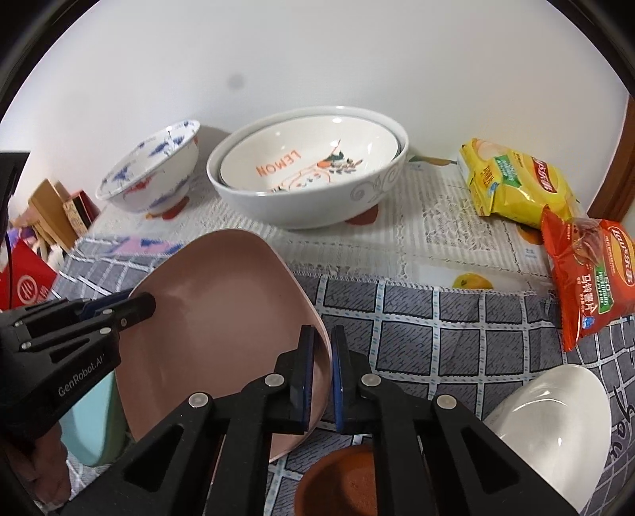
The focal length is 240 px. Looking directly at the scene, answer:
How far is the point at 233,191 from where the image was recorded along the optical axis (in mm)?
166

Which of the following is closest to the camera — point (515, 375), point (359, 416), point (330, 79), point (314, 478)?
point (359, 416)

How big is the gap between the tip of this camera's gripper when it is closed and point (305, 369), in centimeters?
4.6

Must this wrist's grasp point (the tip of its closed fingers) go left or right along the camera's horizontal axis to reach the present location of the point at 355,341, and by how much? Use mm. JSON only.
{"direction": "right", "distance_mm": 21}

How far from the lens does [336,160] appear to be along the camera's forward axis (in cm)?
27.4

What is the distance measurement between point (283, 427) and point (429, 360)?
11.6 cm

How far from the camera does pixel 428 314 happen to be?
16.0 centimetres

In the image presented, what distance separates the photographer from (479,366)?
0.447 feet

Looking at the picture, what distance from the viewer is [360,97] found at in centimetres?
25.1

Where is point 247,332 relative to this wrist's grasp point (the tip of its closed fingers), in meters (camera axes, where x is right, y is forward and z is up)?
(-0.048, 0.017, -0.003)

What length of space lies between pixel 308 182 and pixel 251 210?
9.1 centimetres

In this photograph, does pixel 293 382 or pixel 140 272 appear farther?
pixel 140 272

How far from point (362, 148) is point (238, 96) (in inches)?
7.63

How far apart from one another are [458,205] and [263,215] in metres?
0.20

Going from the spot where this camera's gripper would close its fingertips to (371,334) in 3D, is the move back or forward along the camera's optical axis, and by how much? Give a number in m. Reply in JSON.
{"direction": "forward", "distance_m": 0.031}

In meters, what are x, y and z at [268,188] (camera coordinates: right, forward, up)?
(-0.060, 0.255, 0.091)

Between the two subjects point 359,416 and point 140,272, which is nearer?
point 359,416

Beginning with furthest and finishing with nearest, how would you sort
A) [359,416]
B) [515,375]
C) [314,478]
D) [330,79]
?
[330,79]
[515,375]
[314,478]
[359,416]

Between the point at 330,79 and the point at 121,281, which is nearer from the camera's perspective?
the point at 121,281

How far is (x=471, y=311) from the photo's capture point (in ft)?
0.51

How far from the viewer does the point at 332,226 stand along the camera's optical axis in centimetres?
22.6

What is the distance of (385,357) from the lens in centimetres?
15.0

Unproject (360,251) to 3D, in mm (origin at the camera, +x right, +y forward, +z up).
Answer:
(31, 201, 16)

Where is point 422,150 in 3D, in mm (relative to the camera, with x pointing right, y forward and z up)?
(139, 292, 168)

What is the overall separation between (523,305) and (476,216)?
0.11m

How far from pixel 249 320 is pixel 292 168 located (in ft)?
0.65

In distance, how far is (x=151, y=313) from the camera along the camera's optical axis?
148 millimetres
